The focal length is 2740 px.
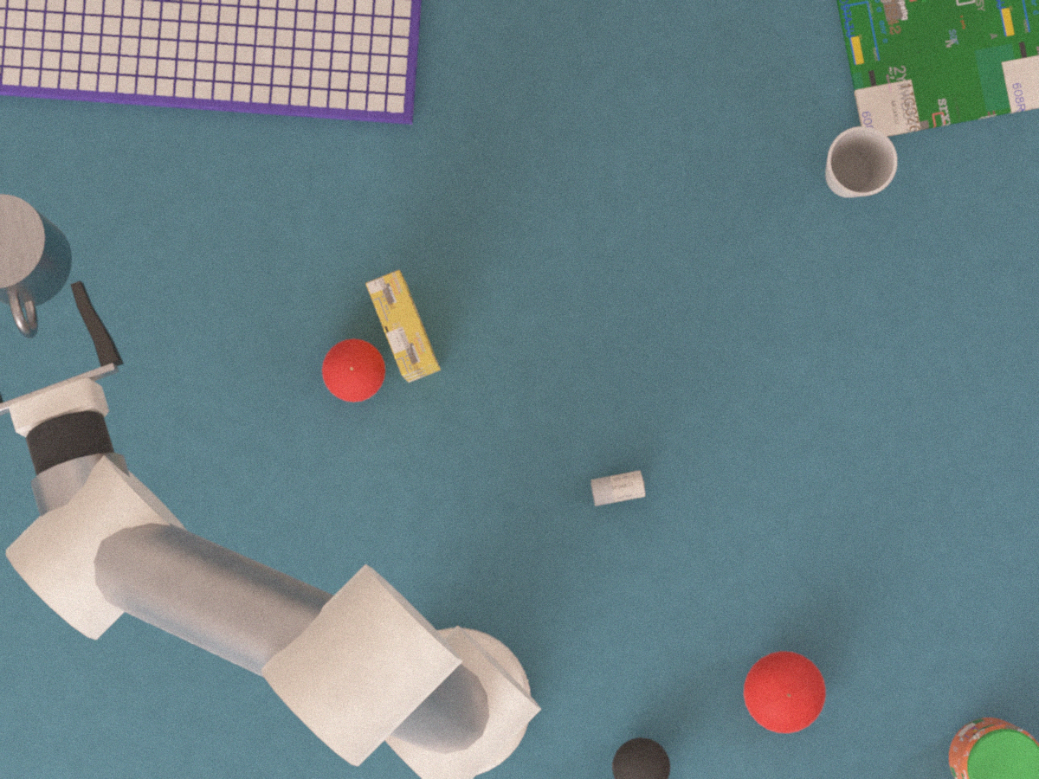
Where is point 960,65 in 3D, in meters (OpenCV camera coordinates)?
(0.436, -0.321, 2.713)

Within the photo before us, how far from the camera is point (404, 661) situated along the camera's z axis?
84.74 inches

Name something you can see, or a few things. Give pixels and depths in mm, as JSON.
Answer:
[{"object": "battery", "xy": [617, 487], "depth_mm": 2680}, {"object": "ball", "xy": [641, 760], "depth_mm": 2640}]

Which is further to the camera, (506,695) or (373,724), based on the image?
(506,695)

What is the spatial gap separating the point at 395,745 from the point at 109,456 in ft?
1.262

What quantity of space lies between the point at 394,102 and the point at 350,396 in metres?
0.295

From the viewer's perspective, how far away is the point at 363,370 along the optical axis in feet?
8.709

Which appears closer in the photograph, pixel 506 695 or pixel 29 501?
pixel 506 695

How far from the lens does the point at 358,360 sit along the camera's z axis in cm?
265.5

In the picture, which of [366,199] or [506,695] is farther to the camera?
[366,199]

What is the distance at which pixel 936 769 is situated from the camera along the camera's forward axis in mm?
2696

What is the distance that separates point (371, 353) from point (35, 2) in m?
0.484

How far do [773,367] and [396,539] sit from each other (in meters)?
0.410

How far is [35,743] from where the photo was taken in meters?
2.696

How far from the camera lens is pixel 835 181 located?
261.1 centimetres

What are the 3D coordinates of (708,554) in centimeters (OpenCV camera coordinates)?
(18.7, 16.3, 270.3)

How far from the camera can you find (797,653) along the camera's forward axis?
2.666 m

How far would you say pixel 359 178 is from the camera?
2.717 metres
